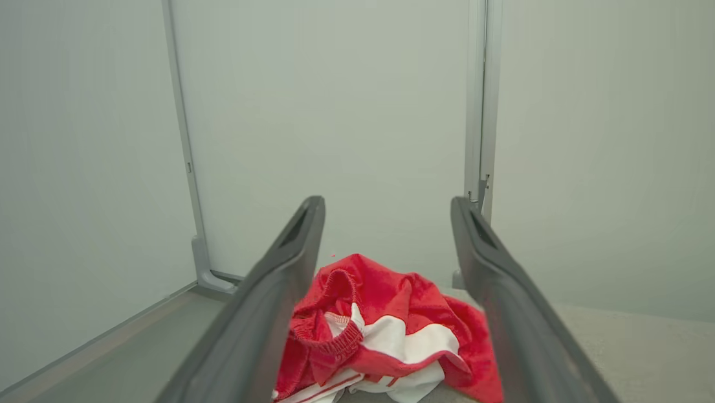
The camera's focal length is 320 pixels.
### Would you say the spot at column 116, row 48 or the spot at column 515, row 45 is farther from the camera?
The spot at column 116, row 48.

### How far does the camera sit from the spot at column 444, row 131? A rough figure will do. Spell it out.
Sixty-nine centimetres.

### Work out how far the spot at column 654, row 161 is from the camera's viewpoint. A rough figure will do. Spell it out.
Fifty-four centimetres.

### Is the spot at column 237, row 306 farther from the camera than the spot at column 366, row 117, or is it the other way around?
The spot at column 366, row 117.

